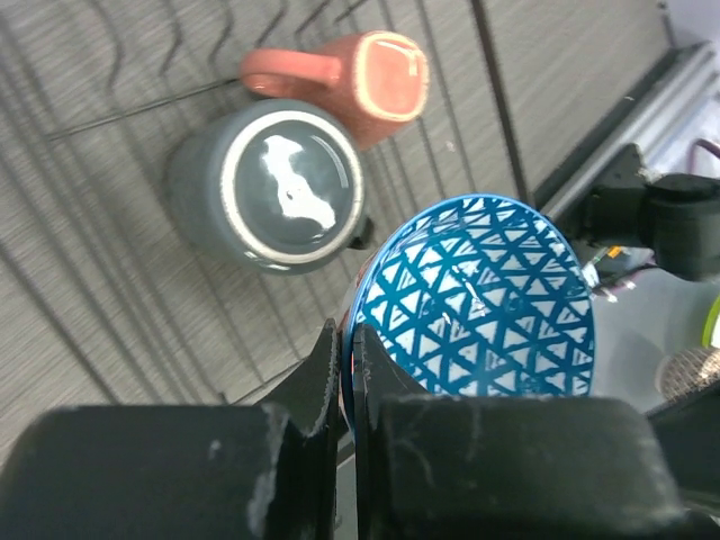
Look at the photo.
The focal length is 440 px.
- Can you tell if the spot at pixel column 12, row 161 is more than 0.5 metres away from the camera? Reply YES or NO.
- NO
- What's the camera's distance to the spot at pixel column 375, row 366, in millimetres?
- ~99 millimetres
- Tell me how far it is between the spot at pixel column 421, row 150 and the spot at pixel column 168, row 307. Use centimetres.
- ~23.2 centimetres
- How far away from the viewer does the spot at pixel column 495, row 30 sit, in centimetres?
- ~39.1 centimetres
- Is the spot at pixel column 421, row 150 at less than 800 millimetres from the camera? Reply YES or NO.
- YES
